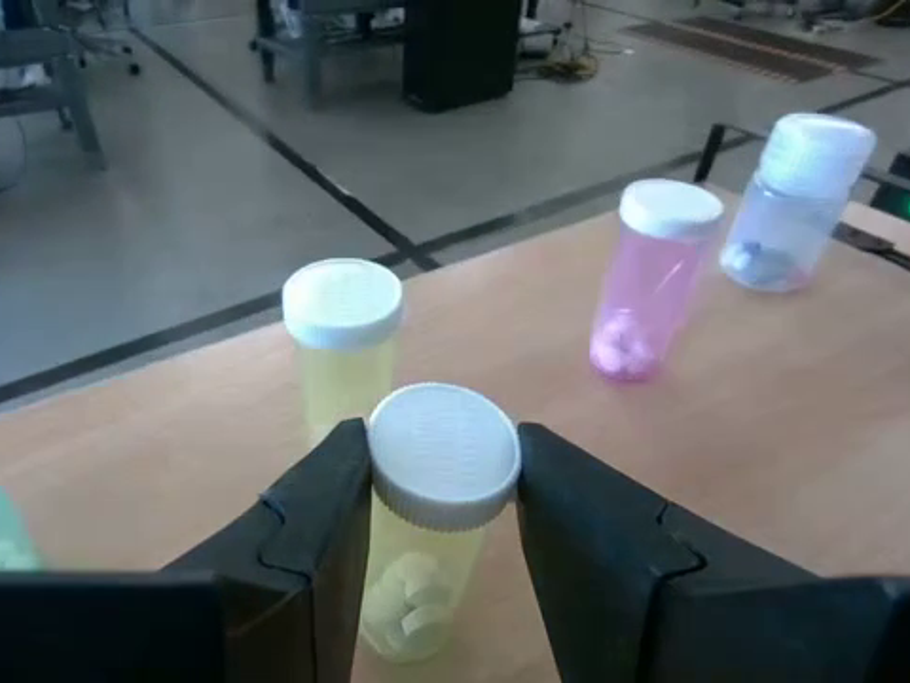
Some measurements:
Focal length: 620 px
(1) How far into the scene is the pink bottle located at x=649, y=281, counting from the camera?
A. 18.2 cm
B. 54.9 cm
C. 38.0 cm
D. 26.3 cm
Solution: A
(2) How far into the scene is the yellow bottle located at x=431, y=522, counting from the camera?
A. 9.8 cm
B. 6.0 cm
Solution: A
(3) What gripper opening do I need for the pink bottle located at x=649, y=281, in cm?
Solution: 2.5 cm
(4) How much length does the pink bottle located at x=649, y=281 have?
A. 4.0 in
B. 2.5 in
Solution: B
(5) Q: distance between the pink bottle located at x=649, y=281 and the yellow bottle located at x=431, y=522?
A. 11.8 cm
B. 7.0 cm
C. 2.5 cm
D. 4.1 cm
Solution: A
